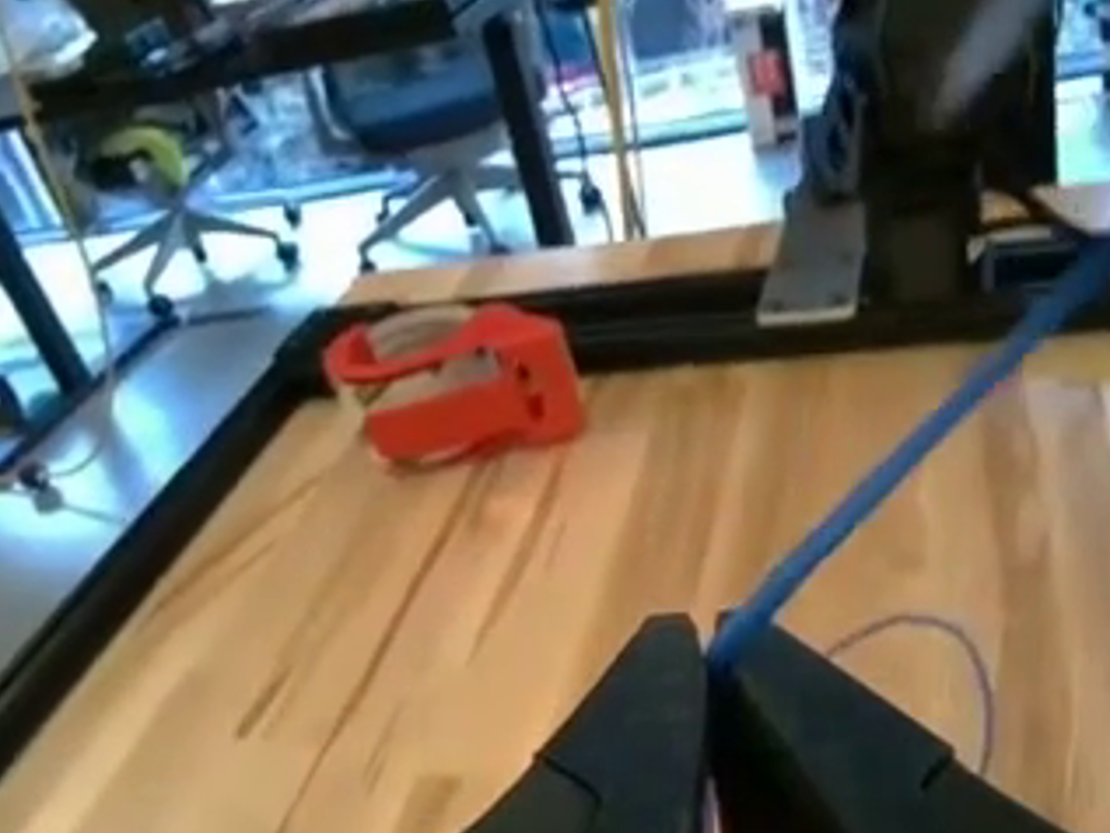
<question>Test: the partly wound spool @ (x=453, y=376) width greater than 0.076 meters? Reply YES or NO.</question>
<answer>YES</answer>
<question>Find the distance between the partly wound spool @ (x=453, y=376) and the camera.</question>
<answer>Close to 554 millimeters.</answer>
